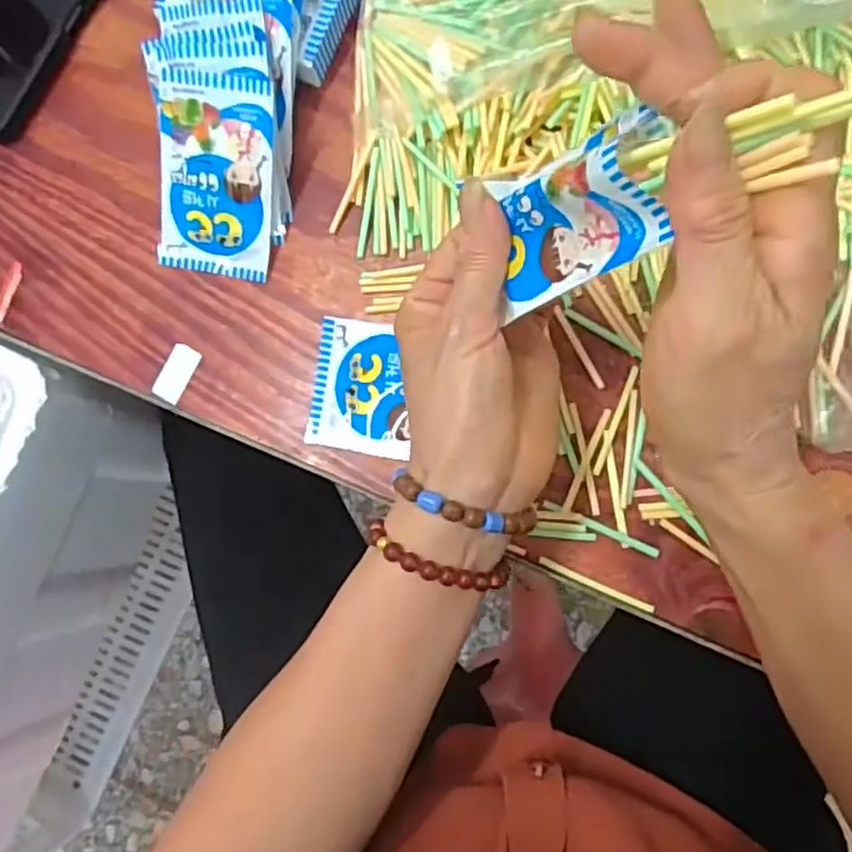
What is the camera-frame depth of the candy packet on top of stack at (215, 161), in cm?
39.2
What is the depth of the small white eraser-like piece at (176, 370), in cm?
40.6
